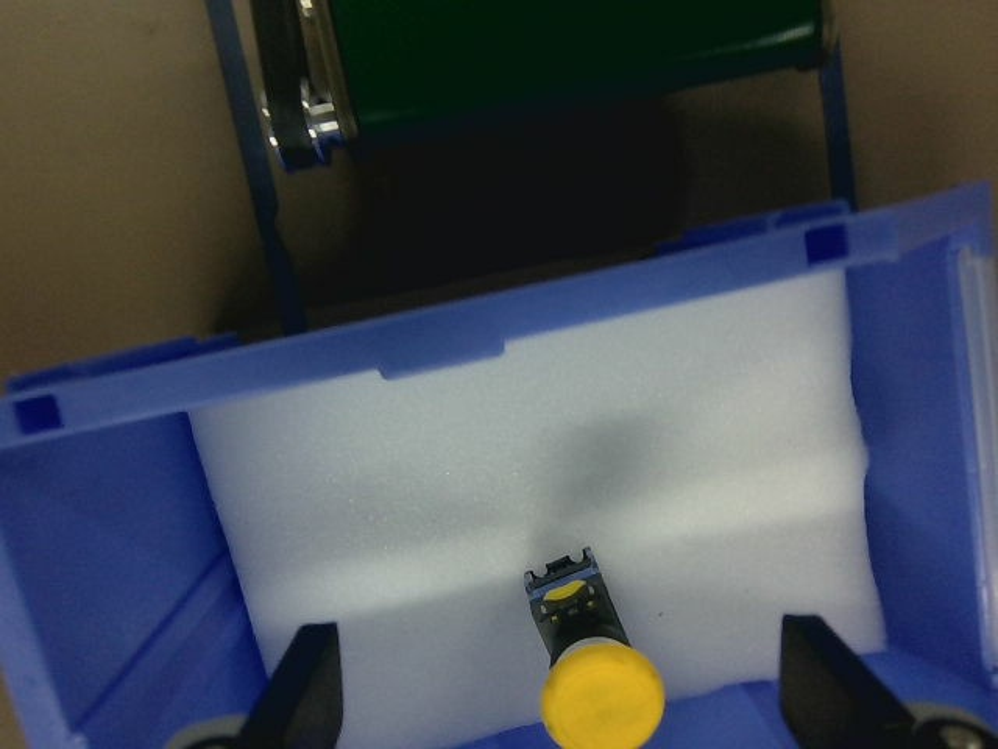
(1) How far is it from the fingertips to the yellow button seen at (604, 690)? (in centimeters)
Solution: Roughly 8.5 centimeters
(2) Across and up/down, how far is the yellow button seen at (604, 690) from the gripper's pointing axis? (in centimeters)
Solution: 2.0 centimeters to the right; 4.8 centimeters down
